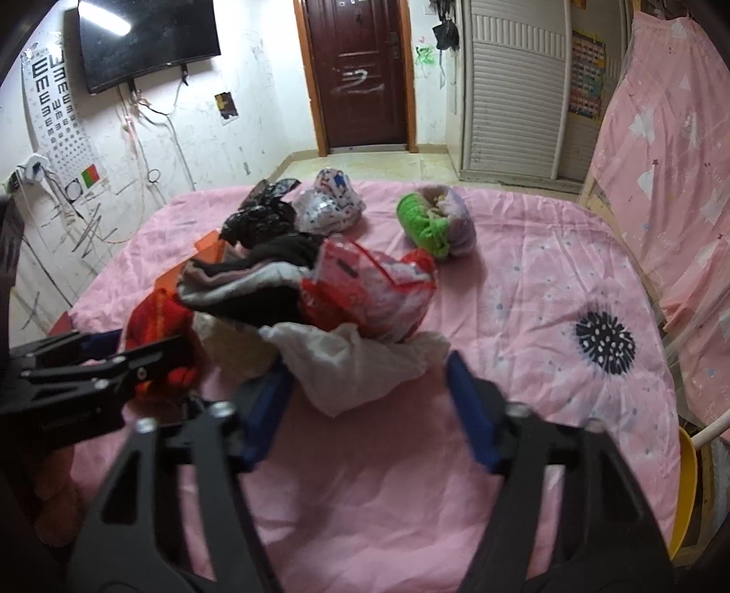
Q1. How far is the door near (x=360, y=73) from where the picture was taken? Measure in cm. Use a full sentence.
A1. The door near (x=360, y=73) appears at a camera distance of 189 centimeters.

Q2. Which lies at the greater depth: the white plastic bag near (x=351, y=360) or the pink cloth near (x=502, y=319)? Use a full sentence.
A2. Out of the white plastic bag near (x=351, y=360) and the pink cloth near (x=502, y=319), the one further from the camera is the pink cloth.

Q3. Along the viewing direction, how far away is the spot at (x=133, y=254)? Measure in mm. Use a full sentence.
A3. In camera coordinates, the spot at (x=133, y=254) has a depth of 249 millimeters.

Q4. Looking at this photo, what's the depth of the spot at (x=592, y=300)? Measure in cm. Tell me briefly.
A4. The depth of the spot at (x=592, y=300) is 15 centimeters.

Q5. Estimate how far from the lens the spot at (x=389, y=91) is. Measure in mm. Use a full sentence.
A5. The distance between the lens and the spot at (x=389, y=91) is 2003 millimeters.

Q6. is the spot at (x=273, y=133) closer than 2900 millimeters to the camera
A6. Yep.

